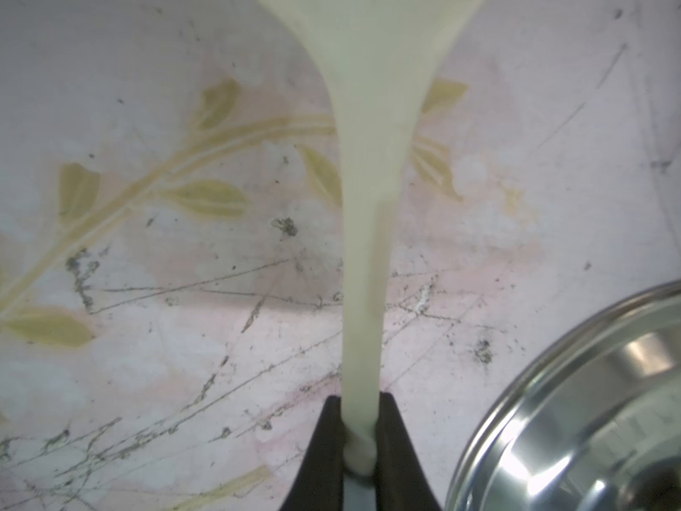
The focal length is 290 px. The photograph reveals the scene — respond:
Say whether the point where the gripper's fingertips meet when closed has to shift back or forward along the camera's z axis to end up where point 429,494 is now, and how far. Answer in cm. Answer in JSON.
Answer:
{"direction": "back", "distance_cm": 3.6}

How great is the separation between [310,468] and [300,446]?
9.1cm

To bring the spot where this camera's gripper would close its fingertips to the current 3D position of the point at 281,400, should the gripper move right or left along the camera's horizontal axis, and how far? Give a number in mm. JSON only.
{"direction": "left", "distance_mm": 33}

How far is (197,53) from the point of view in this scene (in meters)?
0.095

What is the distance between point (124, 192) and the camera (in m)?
0.105

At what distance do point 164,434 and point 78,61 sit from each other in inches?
5.50

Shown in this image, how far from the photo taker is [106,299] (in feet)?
0.382

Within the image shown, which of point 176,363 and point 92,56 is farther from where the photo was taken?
point 176,363

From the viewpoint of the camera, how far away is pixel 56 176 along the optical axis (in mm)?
102

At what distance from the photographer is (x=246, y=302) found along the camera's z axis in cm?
12.1

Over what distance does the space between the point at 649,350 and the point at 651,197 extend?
77mm

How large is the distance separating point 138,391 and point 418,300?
0.413ft

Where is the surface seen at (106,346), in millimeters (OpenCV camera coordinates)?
(-93, 34, 122)

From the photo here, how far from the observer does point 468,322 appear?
13.3cm

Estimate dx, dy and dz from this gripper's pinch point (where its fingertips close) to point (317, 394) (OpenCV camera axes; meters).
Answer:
(-0.017, 0.013, 0.041)

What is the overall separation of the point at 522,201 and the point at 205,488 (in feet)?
0.643

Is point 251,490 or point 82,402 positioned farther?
point 251,490

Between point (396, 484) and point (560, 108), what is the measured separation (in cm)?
13.4

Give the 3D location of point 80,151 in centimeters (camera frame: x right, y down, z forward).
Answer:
(-8.7, -3.3, 10.1)

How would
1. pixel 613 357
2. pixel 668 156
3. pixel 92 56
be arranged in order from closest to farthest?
pixel 92 56 < pixel 668 156 < pixel 613 357

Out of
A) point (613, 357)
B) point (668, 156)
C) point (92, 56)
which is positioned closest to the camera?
point (92, 56)

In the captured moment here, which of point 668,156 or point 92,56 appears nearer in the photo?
point 92,56

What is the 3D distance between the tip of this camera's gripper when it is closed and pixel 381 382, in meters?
0.045

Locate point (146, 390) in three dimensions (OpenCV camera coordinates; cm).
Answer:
(-8.2, 5.4, 12.9)

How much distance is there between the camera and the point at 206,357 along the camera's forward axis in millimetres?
127

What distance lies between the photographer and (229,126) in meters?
0.102

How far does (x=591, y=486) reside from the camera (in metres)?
0.152
